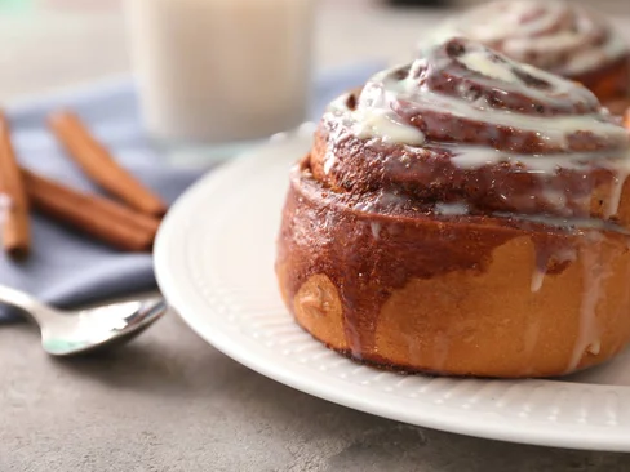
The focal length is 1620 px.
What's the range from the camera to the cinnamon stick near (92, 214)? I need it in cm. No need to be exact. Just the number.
54
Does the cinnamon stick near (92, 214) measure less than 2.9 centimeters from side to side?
Yes
